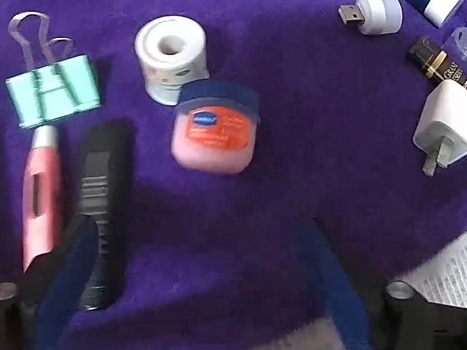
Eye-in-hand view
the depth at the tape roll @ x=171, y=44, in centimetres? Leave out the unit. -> 15
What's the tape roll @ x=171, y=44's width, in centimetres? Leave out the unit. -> 3
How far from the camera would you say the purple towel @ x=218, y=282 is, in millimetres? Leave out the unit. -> 132
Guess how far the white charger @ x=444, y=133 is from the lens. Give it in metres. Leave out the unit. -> 0.13
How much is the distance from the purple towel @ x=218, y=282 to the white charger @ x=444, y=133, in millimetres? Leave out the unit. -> 120
